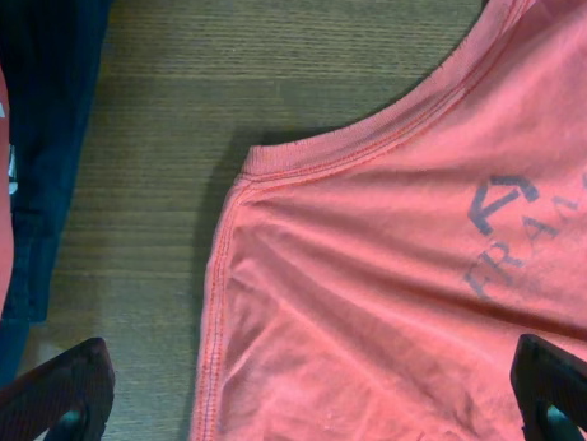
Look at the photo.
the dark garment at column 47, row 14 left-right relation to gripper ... left
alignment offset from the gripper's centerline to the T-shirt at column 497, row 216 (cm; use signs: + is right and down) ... 10.3, 3.2
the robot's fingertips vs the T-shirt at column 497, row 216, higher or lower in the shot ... lower
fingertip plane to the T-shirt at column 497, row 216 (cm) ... 13.8
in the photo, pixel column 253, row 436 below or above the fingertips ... below
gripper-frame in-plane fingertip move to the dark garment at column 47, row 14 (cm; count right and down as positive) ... -11.0, -7.1
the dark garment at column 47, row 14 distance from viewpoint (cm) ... 16.9
